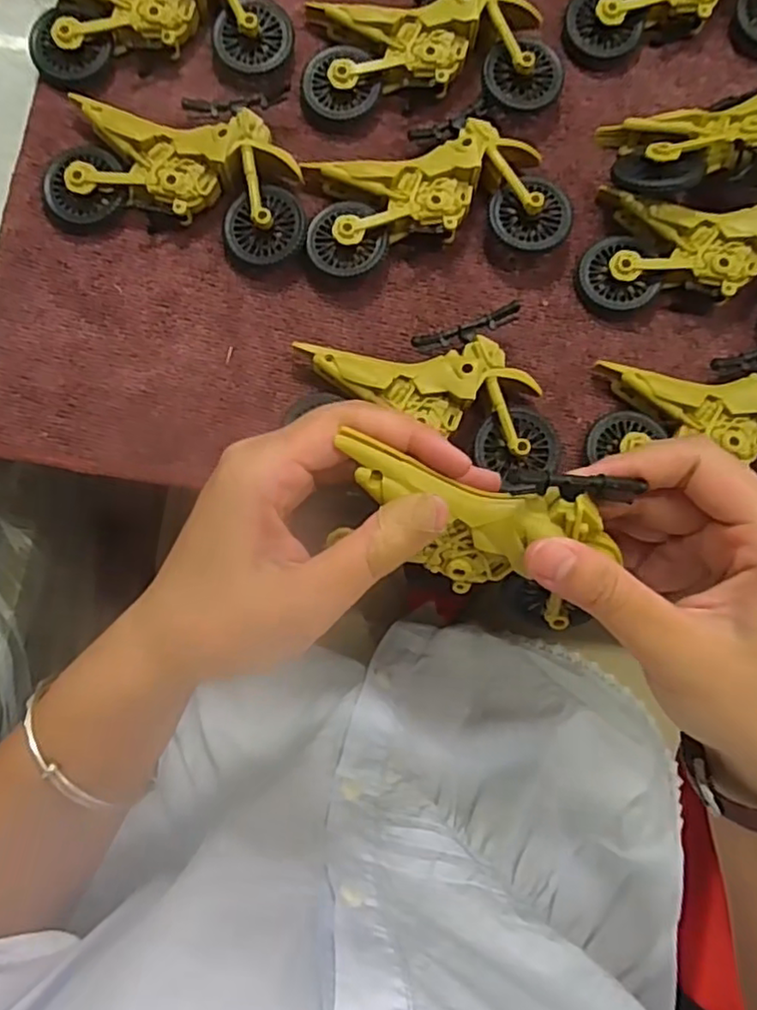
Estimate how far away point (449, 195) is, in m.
0.282
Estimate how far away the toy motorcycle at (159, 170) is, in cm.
29.1
